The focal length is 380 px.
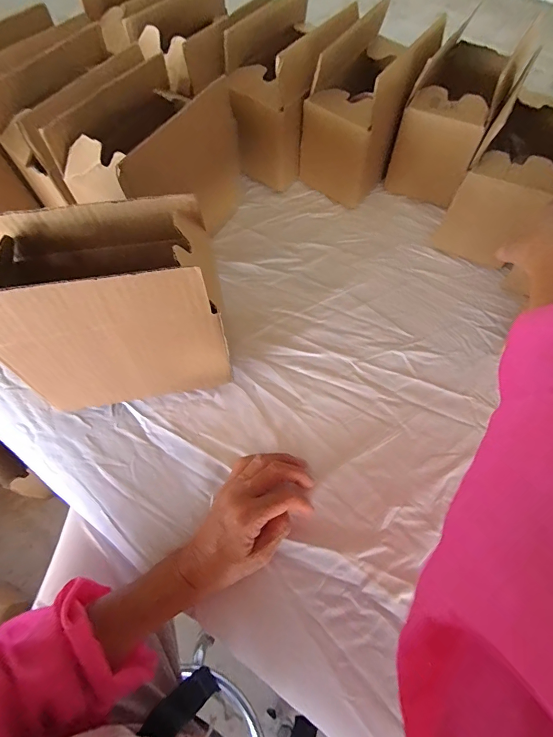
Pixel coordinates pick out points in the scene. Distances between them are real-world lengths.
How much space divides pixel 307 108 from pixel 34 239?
33.7 centimetres

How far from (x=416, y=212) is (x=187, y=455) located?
1.463 feet

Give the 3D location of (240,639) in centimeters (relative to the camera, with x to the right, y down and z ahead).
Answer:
(-3.1, 24.1, 34.0)

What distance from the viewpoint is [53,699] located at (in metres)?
0.27

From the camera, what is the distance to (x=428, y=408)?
0.39m

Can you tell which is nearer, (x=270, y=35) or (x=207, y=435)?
(x=207, y=435)

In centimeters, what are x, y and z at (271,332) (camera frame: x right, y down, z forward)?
(-0.6, -4.0, 42.9)

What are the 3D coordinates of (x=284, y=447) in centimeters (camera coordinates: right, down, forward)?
(0.8, 7.9, 37.8)

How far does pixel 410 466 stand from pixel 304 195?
394 mm

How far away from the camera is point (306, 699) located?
31.7cm

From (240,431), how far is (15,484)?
725 mm

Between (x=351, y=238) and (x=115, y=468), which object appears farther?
(x=351, y=238)

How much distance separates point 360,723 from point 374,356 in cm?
31.3

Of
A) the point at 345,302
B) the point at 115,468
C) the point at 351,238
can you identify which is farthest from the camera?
the point at 351,238

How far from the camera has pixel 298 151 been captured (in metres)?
0.49

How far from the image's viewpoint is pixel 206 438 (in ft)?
1.25

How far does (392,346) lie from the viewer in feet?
1.39

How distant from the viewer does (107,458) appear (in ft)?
1.25

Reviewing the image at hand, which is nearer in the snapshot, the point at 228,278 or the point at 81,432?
the point at 81,432

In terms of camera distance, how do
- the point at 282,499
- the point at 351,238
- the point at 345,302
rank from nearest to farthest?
the point at 282,499 → the point at 345,302 → the point at 351,238

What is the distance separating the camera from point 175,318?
29.6cm

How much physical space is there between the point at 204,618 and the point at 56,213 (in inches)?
14.39

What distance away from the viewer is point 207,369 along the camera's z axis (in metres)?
0.36
